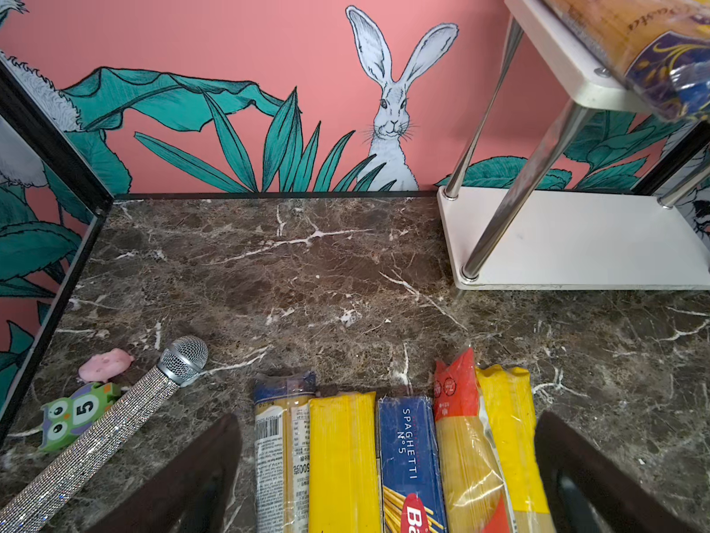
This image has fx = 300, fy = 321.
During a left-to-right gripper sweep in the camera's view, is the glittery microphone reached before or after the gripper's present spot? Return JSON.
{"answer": "before"}
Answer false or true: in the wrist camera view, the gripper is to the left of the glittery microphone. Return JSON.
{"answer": "false"}
